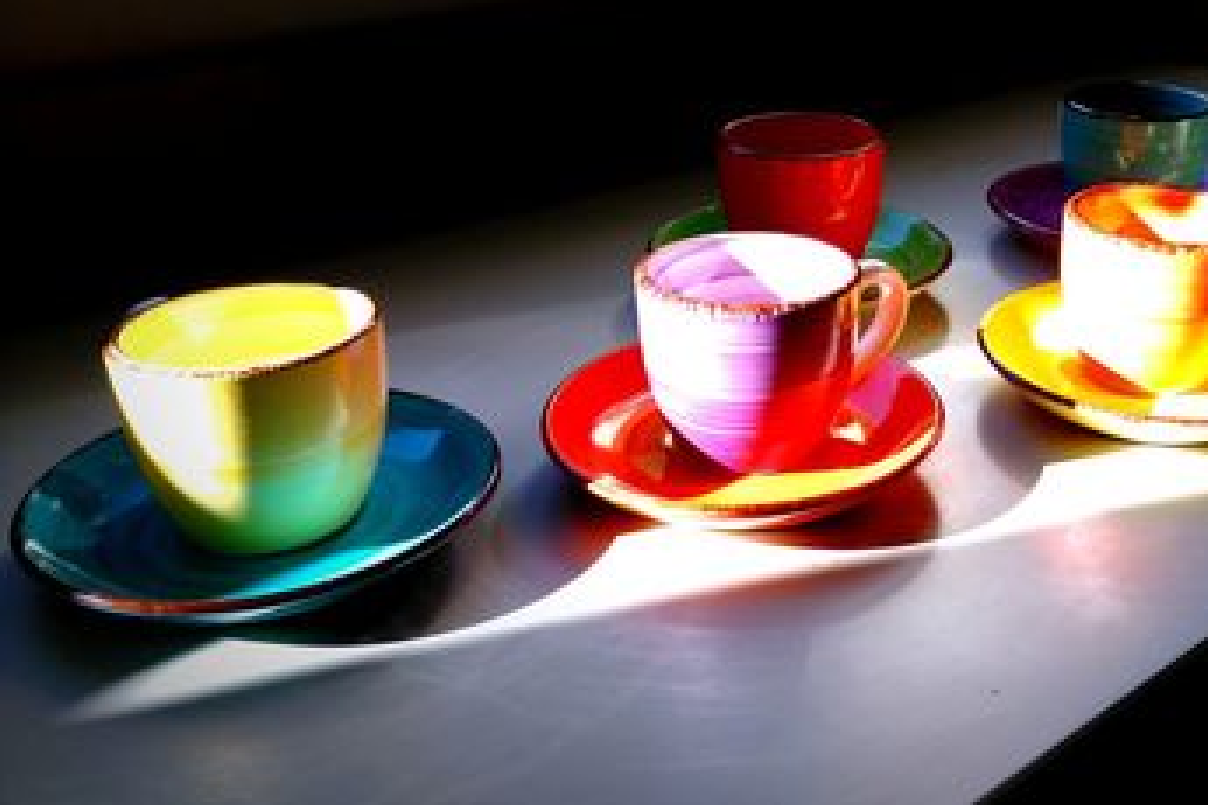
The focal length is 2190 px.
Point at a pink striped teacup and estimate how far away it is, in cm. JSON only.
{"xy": [761, 341], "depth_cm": 63.1}
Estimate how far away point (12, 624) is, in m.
0.608
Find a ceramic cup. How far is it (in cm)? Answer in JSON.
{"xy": [253, 411], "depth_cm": 58.8}
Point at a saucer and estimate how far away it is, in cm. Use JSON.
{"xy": [208, 586], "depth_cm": 60.2}
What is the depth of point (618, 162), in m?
0.994
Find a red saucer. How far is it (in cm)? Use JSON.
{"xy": [709, 491], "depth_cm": 65.9}
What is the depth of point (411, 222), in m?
0.910
